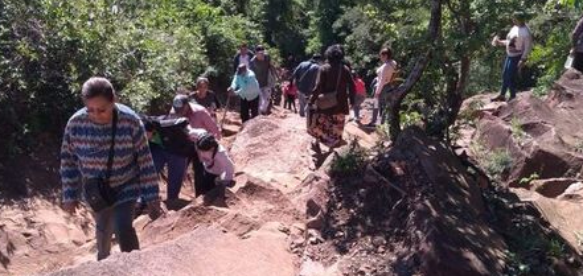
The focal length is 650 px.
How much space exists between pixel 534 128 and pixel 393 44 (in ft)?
9.62

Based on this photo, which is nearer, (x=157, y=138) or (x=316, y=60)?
(x=157, y=138)

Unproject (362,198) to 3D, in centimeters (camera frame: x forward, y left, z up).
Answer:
(519, -56, -48)

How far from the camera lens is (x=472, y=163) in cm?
623

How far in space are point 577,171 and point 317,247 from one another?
12.1ft

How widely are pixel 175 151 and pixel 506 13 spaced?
507 cm

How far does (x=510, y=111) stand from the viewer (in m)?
8.96

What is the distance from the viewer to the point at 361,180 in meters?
5.37

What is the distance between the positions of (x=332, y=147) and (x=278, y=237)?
278 cm

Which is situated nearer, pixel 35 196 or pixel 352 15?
pixel 35 196

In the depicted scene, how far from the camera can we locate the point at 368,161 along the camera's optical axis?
5.54 m

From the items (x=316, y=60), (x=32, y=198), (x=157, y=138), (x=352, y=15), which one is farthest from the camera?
(x=352, y=15)

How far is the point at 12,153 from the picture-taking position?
777 centimetres

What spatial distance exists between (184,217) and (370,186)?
5.17 ft

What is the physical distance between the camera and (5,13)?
831cm

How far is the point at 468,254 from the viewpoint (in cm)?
418

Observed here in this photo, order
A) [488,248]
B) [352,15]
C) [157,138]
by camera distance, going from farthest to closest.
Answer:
[352,15]
[157,138]
[488,248]

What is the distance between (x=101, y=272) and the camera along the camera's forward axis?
388cm

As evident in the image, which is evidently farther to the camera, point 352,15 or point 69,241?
point 352,15

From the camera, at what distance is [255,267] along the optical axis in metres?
4.51

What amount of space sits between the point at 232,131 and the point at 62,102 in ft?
12.4

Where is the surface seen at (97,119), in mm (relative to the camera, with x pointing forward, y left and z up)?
(4057, 1231, 117)

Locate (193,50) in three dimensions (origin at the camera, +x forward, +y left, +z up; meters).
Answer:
(14.48, 2.20, 1.96)
